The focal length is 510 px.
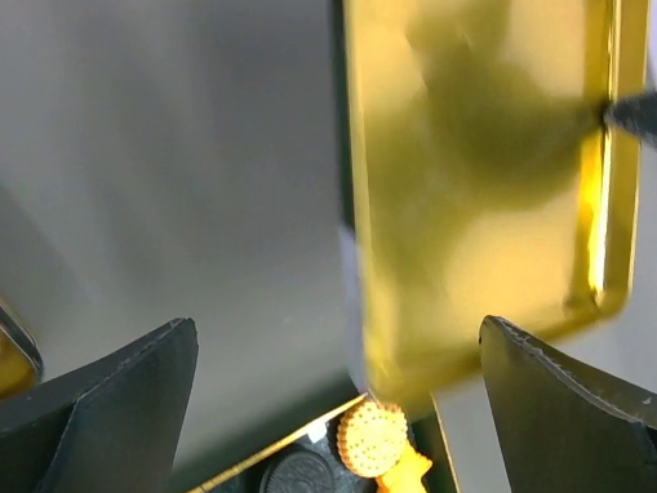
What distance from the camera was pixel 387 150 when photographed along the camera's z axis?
0.18 metres

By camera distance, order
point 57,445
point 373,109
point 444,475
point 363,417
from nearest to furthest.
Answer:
point 57,445 → point 373,109 → point 363,417 → point 444,475

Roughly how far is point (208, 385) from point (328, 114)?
17.1cm

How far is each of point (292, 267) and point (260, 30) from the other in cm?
13.4

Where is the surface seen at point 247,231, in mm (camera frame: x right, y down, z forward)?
(-44, -8, 278)

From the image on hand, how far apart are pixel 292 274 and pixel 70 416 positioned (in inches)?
8.34

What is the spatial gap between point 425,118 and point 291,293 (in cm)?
13.8

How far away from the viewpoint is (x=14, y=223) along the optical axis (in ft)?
0.72

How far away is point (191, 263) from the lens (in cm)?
26.1

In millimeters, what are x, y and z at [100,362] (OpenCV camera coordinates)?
(-49, 25, 108)

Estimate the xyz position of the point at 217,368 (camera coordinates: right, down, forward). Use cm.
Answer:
(-5.9, 6.5, 26.6)

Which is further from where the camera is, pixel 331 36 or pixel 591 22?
pixel 331 36

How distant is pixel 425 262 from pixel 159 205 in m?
0.14

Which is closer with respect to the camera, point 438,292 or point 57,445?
point 57,445

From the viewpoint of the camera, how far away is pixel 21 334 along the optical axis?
0.20 meters

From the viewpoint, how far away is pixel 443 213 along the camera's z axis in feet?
0.64

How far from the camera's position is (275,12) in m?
0.29

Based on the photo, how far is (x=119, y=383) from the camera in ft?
0.32

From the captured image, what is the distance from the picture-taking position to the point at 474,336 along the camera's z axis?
207mm

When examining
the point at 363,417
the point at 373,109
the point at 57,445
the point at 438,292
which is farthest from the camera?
the point at 363,417

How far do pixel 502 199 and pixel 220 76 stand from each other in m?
0.16

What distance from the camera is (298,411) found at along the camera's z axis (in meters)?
0.29

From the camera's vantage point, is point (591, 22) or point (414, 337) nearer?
point (414, 337)
